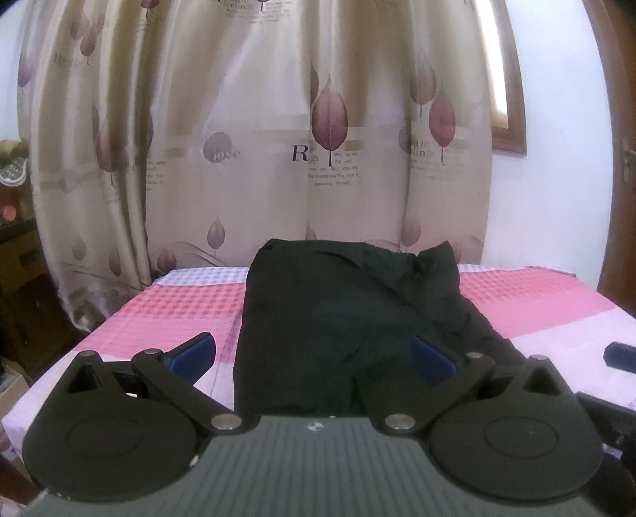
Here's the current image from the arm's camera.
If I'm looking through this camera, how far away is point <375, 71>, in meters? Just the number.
0.582
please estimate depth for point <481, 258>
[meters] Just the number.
0.760
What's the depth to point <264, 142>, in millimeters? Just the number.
674
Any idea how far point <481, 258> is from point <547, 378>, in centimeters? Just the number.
80.4
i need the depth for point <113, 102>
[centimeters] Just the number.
55.0
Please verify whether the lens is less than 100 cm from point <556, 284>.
Yes.
